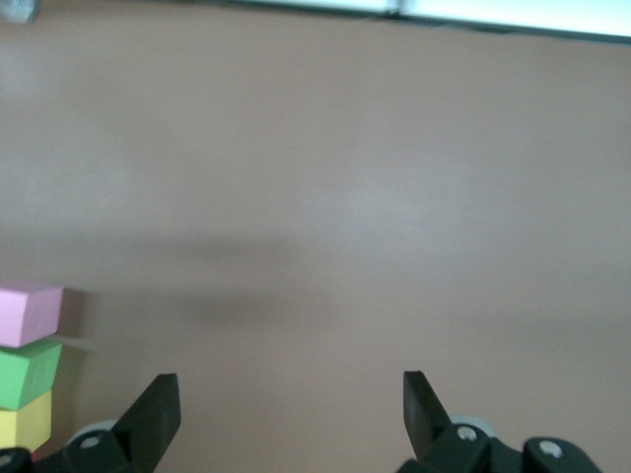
**Question:** lateral offset of the green block from the gripper fingers?
**Answer:** 32 centimetres to the left

**Question:** Where along the depth axis is the green block, counting from the camera?
**Answer:** about 43 centimetres

